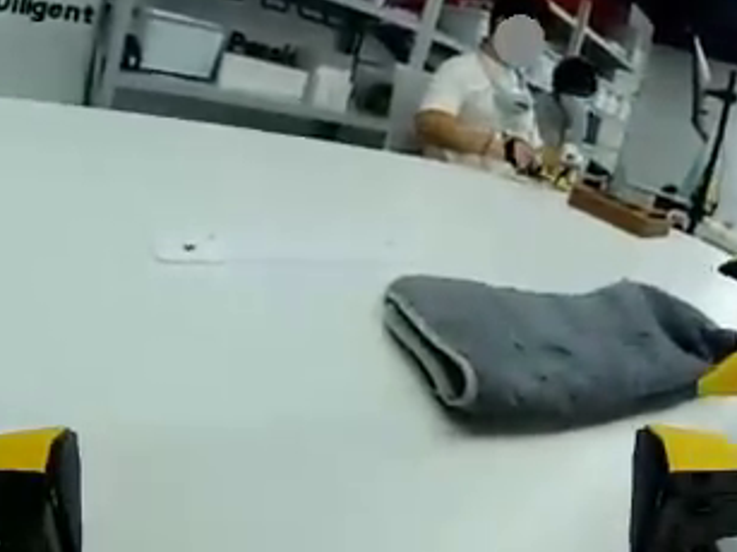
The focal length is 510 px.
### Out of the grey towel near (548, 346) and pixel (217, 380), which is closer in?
pixel (217, 380)

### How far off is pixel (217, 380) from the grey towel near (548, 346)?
0.248m

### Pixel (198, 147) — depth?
0.722m

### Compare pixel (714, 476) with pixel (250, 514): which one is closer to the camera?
pixel (714, 476)

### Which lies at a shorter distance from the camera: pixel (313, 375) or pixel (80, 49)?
pixel (313, 375)

